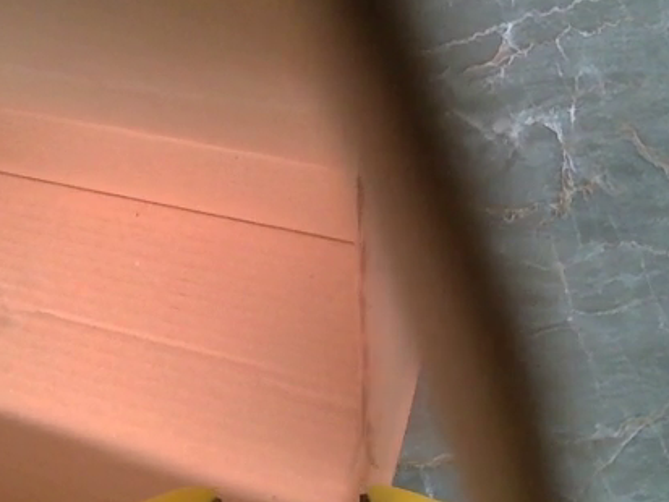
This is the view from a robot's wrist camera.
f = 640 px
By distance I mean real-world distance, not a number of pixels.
Question: Between the point at <157, 190> and the point at <514, 410>, how far is it?
Answer: Roughly 0.12 m in a straight line.

Question: Give the 3D distance separating the point at <658, 34> and the point at <593, 344>.
Answer: It's about 0.09 m.

Question: What is the depth value of the point at <514, 410>?
Answer: The depth is 0.18 m.

Question: Can you tell how far the point at <399, 258> is from the camera?
Answer: Roughly 0.19 m.

Question: What's the depth of the point at <337, 289> in this frame?
Answer: Around 0.18 m.

Question: Between the point at <337, 289> and the point at <399, 258>, how far is it?
Answer: They're about 0.02 m apart.

Question: At what distance from the camera does the point at <157, 190> appear?
Answer: 0.19 m, roughly.

